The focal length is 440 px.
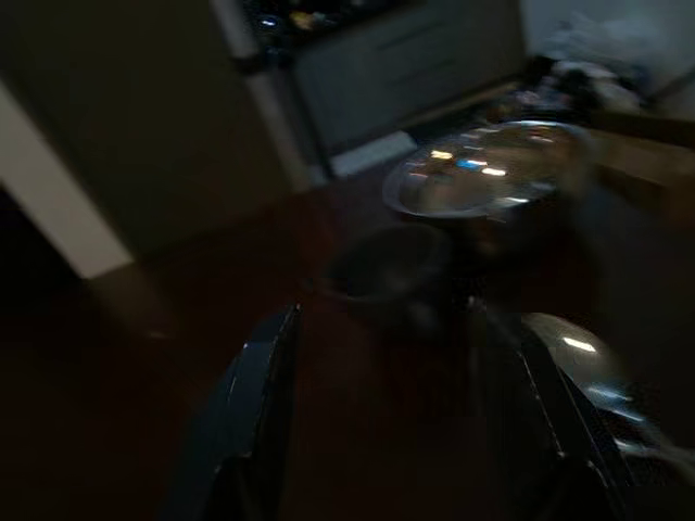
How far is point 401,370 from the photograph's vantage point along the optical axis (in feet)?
1.006

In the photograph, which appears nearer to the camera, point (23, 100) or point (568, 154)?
point (568, 154)

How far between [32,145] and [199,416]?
106.7cm

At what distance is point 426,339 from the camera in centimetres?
31.5

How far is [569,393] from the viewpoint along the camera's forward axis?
0.257ft

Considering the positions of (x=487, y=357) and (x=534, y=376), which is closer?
(x=534, y=376)

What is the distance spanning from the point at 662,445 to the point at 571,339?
62mm

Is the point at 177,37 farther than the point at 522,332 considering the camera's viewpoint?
Yes

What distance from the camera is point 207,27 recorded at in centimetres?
86.3

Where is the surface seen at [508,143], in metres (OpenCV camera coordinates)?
(0.144, -0.107, 0.407)

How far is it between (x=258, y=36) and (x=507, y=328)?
98.1 centimetres

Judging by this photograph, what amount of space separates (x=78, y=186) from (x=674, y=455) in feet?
3.516

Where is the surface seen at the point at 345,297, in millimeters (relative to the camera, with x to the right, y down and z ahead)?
(-4, 24, 285)

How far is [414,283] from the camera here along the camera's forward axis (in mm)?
274

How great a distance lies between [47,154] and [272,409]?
1066 mm

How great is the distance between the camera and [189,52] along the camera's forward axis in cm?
87.5

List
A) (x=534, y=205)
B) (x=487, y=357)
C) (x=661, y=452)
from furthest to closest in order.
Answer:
(x=534, y=205) > (x=661, y=452) > (x=487, y=357)

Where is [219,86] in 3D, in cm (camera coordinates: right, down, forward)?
(-27.4, -36.0, 91.4)

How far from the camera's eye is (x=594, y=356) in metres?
0.237

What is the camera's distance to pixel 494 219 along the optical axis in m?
0.306

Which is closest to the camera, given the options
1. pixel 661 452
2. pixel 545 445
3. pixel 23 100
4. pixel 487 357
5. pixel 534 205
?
pixel 545 445

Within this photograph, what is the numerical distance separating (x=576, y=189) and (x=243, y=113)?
2.587 feet

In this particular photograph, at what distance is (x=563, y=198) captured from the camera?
31.5 centimetres
